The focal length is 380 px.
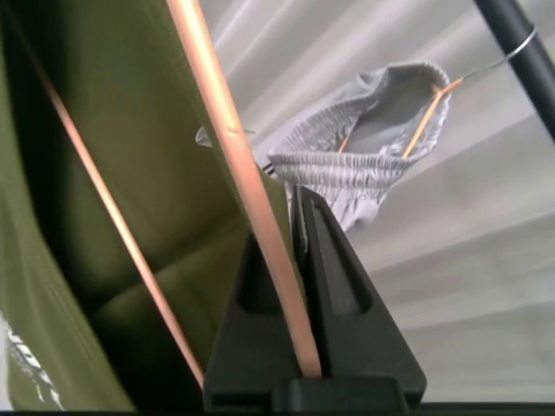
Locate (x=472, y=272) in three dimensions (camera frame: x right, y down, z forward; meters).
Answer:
(0.480, 0.158, 0.944)

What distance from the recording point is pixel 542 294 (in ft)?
2.81

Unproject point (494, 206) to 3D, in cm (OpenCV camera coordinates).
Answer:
(49.7, -0.4, 88.0)

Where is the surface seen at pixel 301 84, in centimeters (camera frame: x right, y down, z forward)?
(7.6, -41.0, 124.4)

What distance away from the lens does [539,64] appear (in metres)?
0.31

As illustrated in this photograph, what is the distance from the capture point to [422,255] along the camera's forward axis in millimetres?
1025

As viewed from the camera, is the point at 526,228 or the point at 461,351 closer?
the point at 526,228

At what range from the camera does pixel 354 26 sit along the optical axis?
3.484 feet

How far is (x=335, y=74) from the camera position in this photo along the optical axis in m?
1.13

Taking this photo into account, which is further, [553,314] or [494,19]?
[553,314]

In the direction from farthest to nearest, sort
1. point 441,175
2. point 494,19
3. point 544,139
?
point 441,175, point 544,139, point 494,19

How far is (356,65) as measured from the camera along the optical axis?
1.08 metres

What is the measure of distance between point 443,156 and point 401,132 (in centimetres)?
61.4

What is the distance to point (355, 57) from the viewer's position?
3.530 feet

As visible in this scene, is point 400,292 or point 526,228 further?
point 400,292

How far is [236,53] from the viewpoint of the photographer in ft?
4.47

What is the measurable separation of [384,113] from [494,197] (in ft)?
1.91

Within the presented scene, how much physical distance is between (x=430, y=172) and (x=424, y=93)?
64.0 cm

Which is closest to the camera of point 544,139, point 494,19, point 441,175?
point 494,19

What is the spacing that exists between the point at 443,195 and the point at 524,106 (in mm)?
260

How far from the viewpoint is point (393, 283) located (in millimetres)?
1109

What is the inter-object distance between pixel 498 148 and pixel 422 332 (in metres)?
0.54

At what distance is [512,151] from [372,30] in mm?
479
